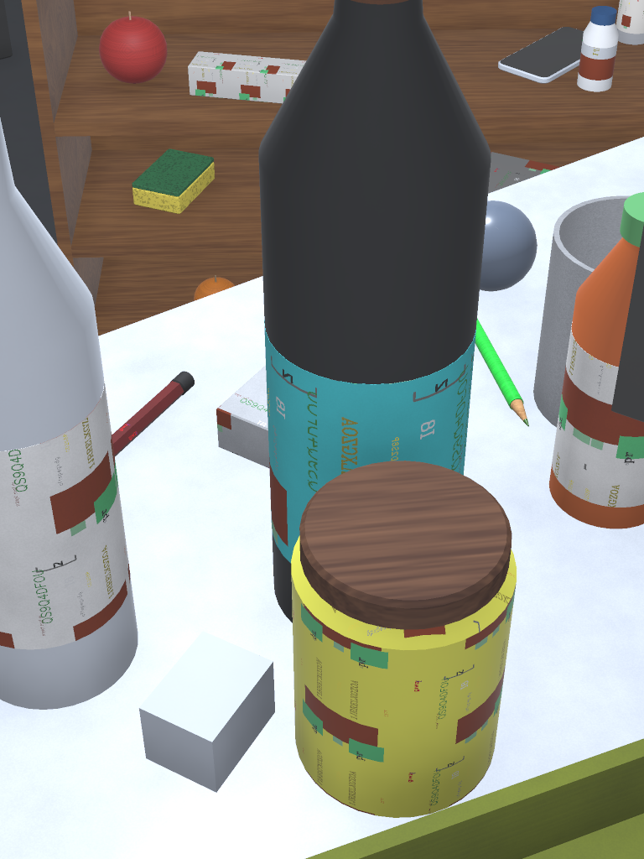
The photo places the block at (208, 710) at a depth of 542 mm.
Depth comparison of the spot at (12, 565) and the pen at (500, 373): the farther is the pen at (500, 373).
In the depth comparison of the jar at (400, 636) and the spot at (70, 667), the closer one is the jar at (400, 636).
The depth of the spot at (169, 665) is 605 mm.
As the crow flies, the block at (208, 710) to the spot at (251, 368) is 284 mm.
Seen from the camera, the spot at (356, 462) lies at a depth of 540 mm.
